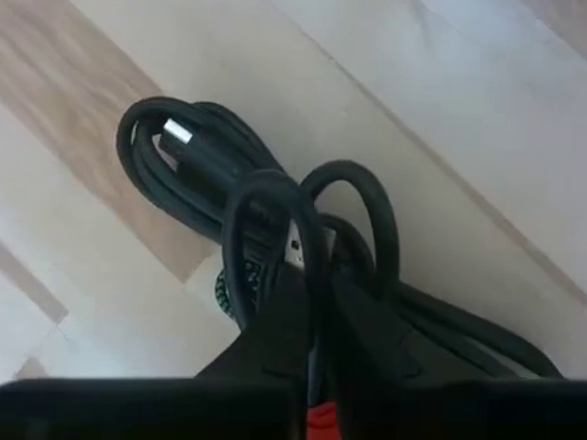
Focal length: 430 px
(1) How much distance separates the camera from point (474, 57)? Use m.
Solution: I'd say 0.123 metres.
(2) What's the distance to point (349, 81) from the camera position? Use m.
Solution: Close to 0.130 metres.
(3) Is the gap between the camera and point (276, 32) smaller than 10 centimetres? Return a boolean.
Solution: False
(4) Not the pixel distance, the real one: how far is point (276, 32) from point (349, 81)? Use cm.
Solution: I get 2.7 centimetres.
